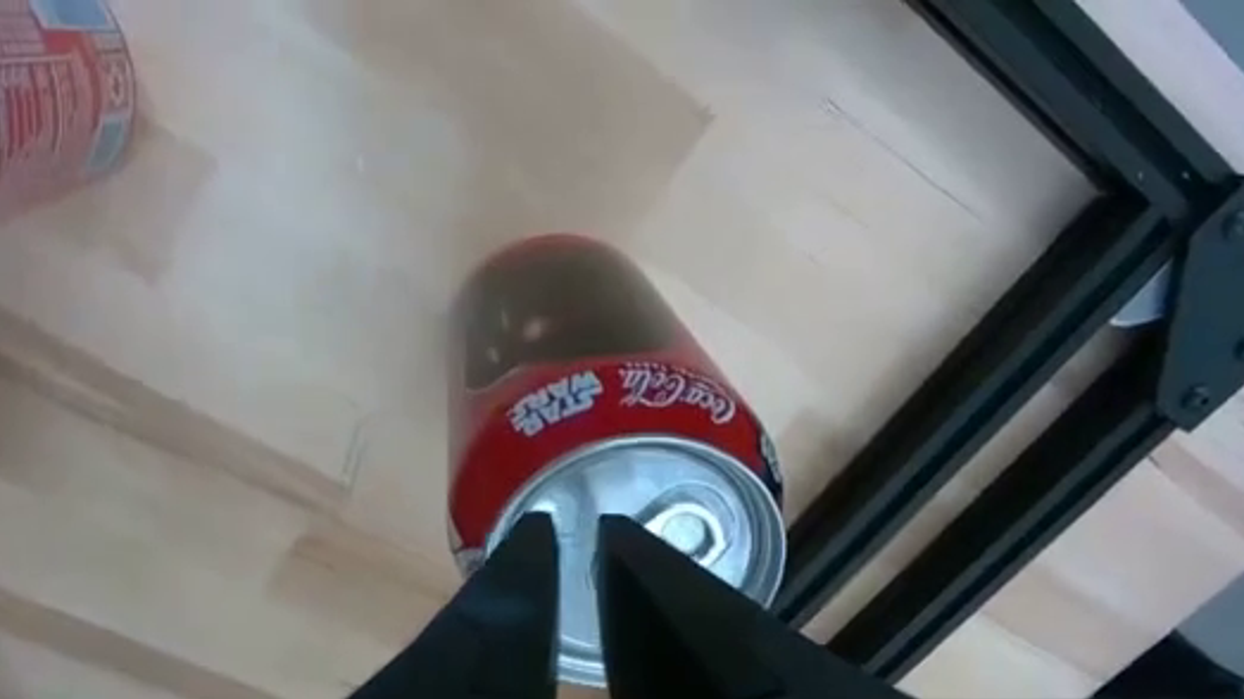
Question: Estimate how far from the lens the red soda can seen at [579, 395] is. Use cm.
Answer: ~13.5 centimeters.

